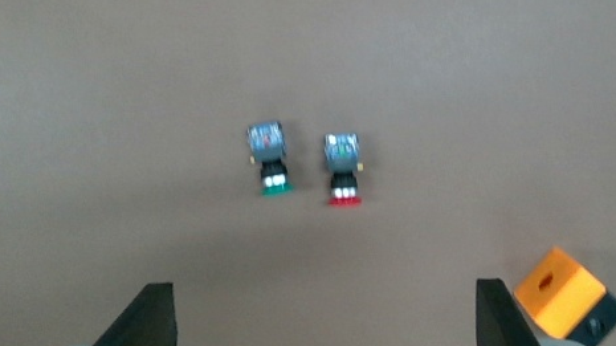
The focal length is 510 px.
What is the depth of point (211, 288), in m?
0.582
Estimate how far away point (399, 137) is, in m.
0.576
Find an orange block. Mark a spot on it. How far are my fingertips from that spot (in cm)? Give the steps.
Where the fingertips would meet: pixel (325, 289), depth ≈ 16.4 cm
Orange block: pixel (561, 292), depth ≈ 50.0 cm
Forward = object depth − fingertip depth = 50.0 − 16.4 = 33.6 cm
Right of the fingertips ≈ 20.9 cm
Down from the fingertips ≈ 12.6 cm
Straight-line distance = √(forward² + right² + down²) = √(33.6² + 20.9² + 12.6²) = 41.5 cm
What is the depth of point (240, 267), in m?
0.581
